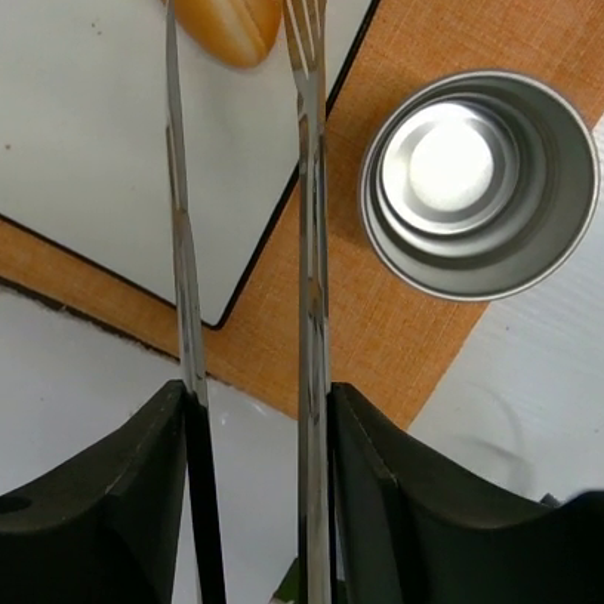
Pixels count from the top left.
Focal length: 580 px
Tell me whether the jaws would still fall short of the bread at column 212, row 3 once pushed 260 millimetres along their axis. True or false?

False

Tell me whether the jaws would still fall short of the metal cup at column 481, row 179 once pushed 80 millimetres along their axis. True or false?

True

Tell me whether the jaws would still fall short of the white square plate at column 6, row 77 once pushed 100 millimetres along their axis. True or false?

True

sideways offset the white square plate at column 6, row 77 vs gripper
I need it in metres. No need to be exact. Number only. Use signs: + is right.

-0.12

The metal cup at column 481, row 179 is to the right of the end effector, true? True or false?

True

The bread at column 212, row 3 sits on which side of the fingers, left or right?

left

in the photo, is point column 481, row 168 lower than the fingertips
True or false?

False

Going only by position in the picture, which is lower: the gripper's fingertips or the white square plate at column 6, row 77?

The gripper's fingertips

